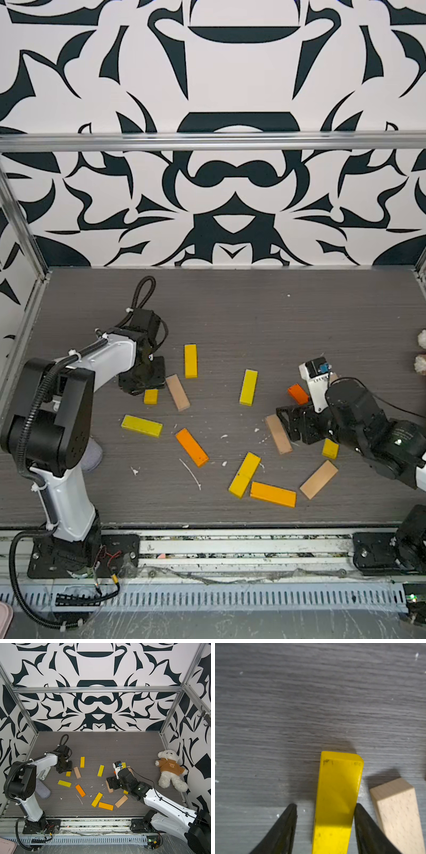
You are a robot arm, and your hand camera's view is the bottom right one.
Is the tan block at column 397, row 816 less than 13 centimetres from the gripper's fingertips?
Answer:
Yes
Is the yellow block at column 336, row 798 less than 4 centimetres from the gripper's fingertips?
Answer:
Yes
